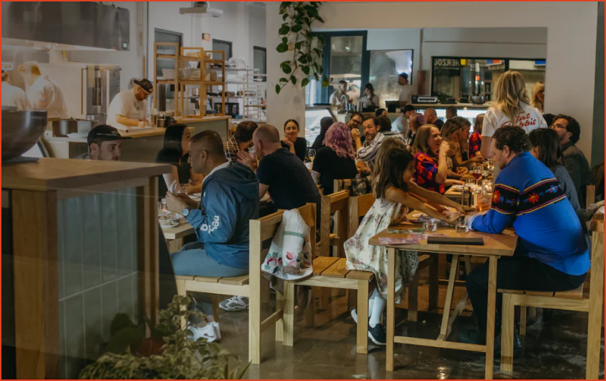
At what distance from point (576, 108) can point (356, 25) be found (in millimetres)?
2577

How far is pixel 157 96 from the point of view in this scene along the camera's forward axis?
7246 mm

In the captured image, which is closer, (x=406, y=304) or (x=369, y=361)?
(x=369, y=361)

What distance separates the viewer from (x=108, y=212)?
6.19 feet

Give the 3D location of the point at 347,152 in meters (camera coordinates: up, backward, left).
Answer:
(0.33, -5.97, -0.38)

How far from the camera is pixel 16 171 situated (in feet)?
5.83

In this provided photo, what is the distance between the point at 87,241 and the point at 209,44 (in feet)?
28.5

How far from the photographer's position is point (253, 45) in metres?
11.1

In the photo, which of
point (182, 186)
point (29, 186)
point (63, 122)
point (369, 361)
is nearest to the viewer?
point (29, 186)

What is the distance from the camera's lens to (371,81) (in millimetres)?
8500

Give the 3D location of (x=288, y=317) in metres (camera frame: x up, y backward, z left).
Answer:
(-0.72, -3.97, 0.08)

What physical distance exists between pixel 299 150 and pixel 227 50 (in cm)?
468

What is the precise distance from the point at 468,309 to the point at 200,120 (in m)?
3.42

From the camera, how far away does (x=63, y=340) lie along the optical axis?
1.82 meters

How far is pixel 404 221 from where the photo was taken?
13.6ft

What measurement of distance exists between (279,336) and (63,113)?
2151 mm

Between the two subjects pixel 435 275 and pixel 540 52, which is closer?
pixel 435 275

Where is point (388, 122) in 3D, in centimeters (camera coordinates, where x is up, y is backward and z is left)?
(67, -693, -84)

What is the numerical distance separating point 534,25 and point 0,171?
22.8 feet

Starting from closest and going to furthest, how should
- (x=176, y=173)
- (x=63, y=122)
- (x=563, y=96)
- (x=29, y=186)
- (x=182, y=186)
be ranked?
(x=29, y=186) < (x=63, y=122) < (x=176, y=173) < (x=182, y=186) < (x=563, y=96)

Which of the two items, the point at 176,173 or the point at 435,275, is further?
the point at 435,275

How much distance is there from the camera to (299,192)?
15.4 ft

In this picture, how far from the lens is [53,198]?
1715 mm
